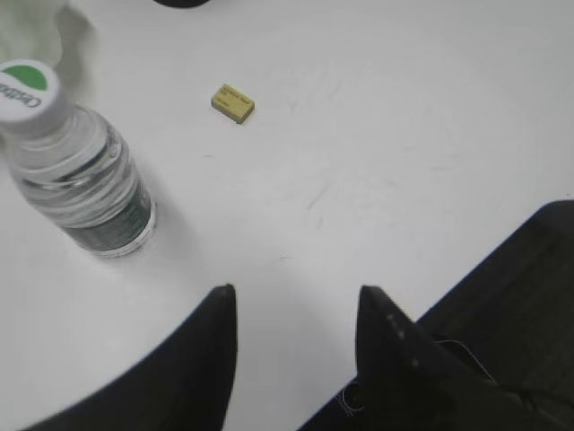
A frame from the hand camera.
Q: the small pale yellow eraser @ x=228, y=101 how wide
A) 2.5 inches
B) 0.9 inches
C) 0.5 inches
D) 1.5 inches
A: B
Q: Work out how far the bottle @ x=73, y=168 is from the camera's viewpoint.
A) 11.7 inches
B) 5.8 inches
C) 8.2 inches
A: C
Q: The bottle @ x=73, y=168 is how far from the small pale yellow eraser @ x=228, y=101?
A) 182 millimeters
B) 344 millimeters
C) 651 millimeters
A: A
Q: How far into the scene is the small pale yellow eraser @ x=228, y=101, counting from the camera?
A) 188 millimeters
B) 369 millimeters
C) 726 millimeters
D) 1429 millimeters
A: B
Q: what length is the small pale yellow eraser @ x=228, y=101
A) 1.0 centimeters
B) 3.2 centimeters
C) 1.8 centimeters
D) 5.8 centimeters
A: B
